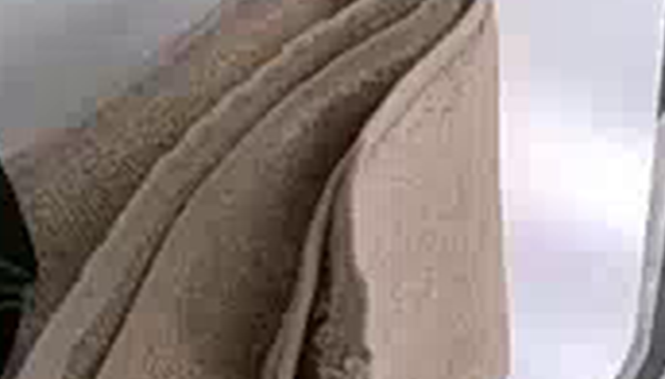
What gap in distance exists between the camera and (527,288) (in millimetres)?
531

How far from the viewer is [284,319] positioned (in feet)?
0.678

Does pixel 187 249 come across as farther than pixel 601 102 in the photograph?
No

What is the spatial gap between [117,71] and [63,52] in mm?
18

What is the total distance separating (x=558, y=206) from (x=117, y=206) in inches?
15.33

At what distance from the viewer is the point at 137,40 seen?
0.219 m

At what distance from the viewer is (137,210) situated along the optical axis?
18.2cm

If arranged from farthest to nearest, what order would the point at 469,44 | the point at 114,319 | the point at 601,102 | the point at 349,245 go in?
the point at 601,102 > the point at 469,44 > the point at 349,245 > the point at 114,319

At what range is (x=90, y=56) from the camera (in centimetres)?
20.8

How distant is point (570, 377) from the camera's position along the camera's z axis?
695mm

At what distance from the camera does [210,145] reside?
194 millimetres

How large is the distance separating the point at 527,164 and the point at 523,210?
0.031 meters

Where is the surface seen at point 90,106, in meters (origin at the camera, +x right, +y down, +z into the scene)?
(-0.061, -0.021, 0.212)

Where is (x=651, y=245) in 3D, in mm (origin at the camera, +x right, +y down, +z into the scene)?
(1658, 300, 4424)

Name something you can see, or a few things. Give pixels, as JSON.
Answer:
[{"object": "towel", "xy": [427, 241]}]

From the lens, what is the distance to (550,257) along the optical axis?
1.800 feet

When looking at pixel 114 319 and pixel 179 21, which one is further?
pixel 179 21

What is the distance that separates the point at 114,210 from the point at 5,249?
0.112 feet
